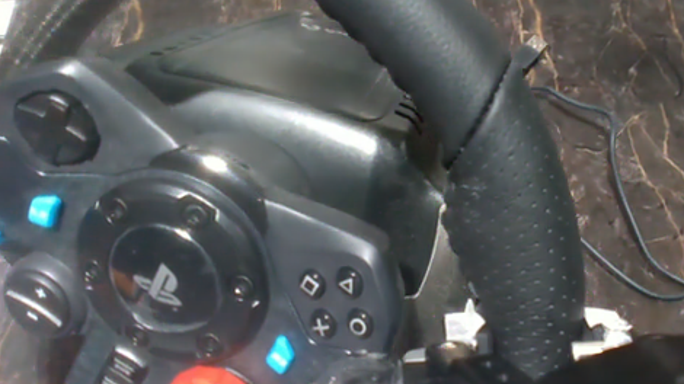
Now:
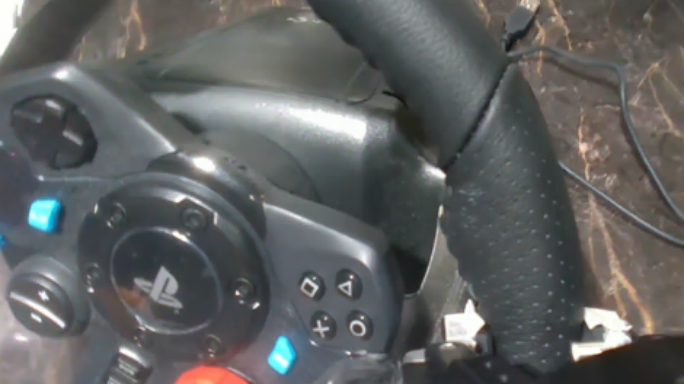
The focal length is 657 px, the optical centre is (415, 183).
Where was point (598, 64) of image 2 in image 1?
[587, 106]
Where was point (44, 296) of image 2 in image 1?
moved
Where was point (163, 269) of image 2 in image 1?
moved
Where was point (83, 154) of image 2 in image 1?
moved
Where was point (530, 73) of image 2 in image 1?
hidden
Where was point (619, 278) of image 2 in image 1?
hidden
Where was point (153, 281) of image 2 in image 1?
moved
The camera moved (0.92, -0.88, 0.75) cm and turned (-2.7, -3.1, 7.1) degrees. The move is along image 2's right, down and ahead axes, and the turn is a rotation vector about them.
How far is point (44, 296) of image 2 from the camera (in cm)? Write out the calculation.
Match in image 1: it moved, so can't triangulate
Depth by eye: about 22.4 cm
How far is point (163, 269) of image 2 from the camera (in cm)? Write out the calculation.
Match in image 1: it moved, so can't triangulate
Depth by eye: about 20.6 cm
